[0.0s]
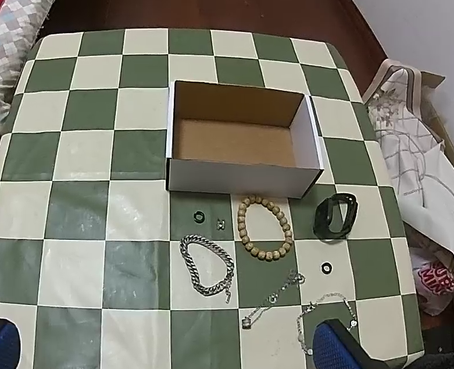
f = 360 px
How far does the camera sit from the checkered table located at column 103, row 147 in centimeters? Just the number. 45.6
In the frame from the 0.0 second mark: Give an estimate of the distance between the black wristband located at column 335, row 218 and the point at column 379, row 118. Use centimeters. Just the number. 57.9
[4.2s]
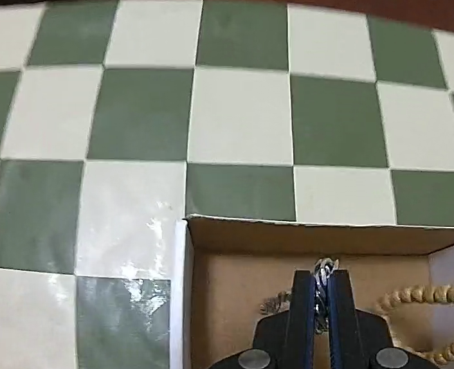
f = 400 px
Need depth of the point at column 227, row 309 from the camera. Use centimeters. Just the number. 24.7
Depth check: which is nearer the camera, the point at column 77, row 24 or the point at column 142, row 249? point at column 142, row 249
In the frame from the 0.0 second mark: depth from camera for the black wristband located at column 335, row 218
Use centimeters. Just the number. 46.5
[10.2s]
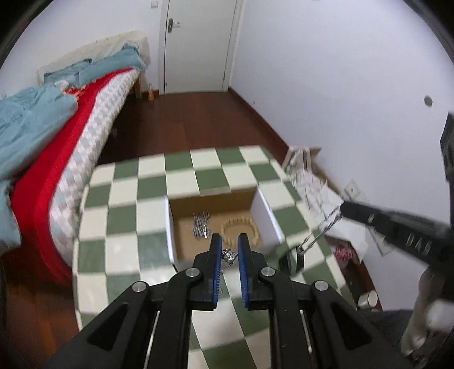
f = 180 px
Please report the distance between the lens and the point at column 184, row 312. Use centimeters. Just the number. 4.9
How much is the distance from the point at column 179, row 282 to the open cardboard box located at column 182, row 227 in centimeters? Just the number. 28.7
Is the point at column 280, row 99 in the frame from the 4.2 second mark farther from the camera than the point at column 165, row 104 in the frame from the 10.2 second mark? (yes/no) No.
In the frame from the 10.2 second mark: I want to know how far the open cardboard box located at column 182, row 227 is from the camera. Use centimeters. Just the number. 34.2
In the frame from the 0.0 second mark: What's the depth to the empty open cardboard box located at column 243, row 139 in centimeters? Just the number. 49.8
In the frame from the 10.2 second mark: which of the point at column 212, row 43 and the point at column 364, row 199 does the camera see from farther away point at column 212, row 43
